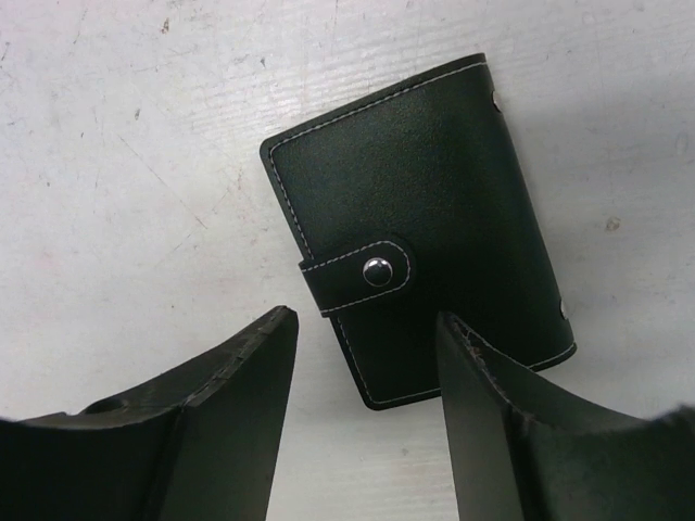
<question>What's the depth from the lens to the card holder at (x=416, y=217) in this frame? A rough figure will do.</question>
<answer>It's 15 cm away.</answer>
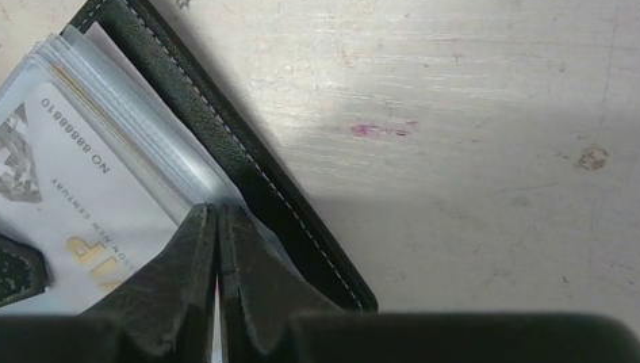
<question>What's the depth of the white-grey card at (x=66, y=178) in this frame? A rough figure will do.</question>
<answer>It's 15 cm away.</answer>
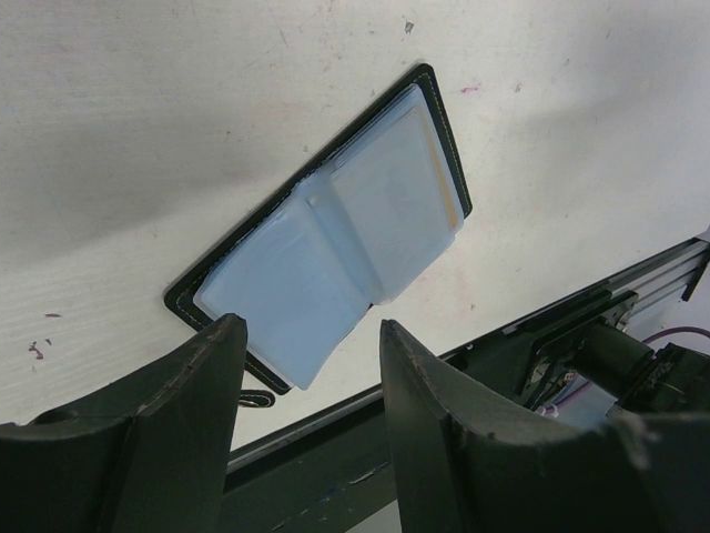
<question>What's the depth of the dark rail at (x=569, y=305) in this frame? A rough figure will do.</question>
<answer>It's 49 cm away.</answer>
